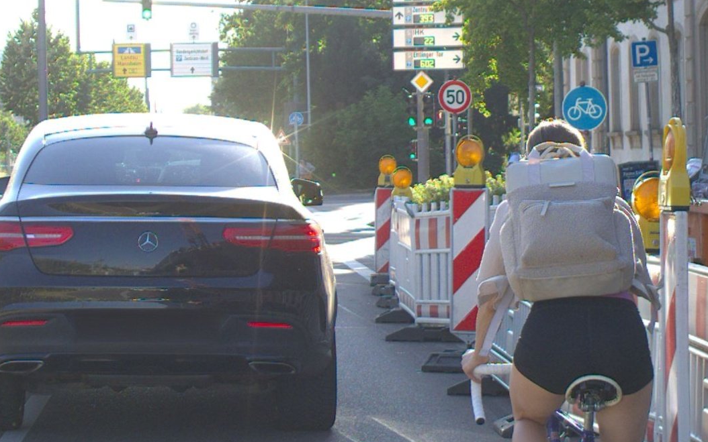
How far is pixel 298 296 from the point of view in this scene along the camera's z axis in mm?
11387

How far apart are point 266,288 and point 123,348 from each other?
763 mm

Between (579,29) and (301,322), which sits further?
(579,29)

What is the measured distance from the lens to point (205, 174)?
11.5 meters

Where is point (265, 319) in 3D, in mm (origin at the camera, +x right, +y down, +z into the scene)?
(-438, 487, 11399)

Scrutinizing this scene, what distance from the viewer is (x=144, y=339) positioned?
1123 centimetres

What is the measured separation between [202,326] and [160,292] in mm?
264

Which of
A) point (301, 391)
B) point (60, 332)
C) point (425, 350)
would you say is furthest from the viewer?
point (425, 350)

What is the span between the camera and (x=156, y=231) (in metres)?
11.2

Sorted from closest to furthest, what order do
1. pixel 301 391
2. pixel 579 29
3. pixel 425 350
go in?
1. pixel 301 391
2. pixel 425 350
3. pixel 579 29

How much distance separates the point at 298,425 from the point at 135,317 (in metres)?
1.36

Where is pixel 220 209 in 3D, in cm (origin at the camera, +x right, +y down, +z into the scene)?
(-65, -6, 1128)

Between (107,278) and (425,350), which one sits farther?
(425,350)

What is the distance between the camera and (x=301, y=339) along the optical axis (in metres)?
11.3

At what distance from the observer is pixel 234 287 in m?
11.3

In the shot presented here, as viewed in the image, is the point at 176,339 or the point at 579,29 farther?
the point at 579,29

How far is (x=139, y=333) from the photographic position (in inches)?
440

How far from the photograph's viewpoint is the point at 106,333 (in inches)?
433

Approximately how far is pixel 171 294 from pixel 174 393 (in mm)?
708

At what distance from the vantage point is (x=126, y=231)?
11.4m

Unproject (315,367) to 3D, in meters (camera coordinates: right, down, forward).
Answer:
(-0.19, 0.72, 11.41)

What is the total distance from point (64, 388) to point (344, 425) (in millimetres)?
1490

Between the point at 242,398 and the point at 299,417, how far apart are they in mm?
380
